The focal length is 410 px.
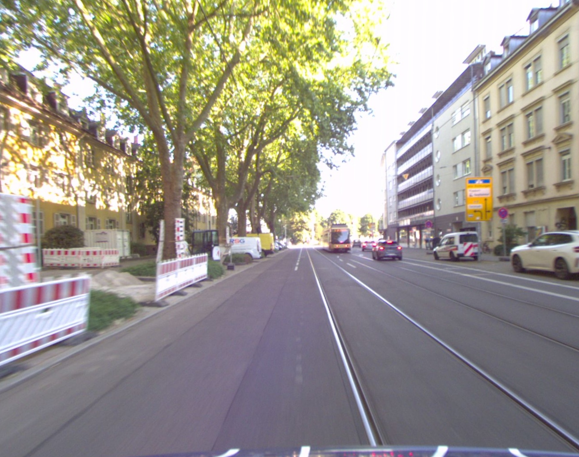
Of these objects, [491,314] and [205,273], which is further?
[205,273]

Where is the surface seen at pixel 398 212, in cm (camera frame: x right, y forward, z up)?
(1827, 6645, 252)

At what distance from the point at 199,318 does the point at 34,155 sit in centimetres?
2356

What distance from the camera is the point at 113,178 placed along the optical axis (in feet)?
126

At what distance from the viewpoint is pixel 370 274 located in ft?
56.6

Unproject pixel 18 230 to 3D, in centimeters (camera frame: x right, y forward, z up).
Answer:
(-530, 822, -5)

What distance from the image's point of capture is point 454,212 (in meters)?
41.2

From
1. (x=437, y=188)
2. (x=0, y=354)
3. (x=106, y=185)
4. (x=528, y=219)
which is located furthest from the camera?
(x=437, y=188)

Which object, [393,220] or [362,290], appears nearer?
[362,290]

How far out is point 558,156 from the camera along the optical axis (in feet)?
79.3

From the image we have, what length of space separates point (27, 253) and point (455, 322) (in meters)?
8.55

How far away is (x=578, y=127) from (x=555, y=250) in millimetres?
12956

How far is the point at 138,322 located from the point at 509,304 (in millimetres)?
8394

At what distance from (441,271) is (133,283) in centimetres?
1295

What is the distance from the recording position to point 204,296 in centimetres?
1299

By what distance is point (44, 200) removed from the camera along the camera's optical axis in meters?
27.4

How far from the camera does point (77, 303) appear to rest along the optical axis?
21.8 feet

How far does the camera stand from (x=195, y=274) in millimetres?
14715

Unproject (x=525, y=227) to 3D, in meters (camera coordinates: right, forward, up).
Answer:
(16.72, 27.91, -0.01)

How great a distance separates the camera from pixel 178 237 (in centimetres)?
1829

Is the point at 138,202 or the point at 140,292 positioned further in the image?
the point at 138,202

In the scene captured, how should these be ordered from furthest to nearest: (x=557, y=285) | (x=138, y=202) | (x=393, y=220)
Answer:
(x=393, y=220)
(x=138, y=202)
(x=557, y=285)

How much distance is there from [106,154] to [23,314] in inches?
1375
